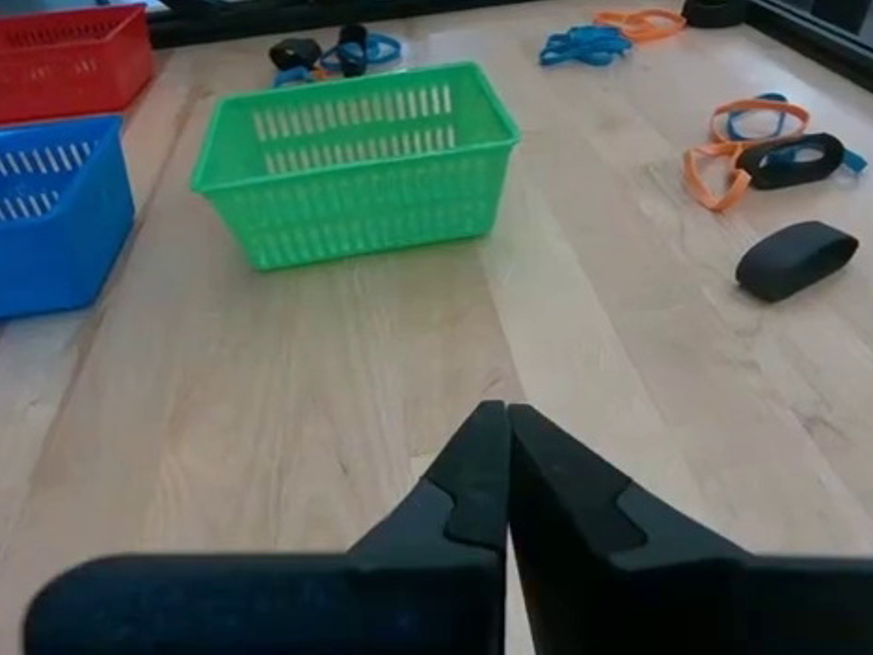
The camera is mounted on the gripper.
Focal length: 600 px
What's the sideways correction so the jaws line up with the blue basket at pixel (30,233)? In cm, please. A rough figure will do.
left by 19 centimeters
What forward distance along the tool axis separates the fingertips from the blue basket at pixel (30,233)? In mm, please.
158 millimeters
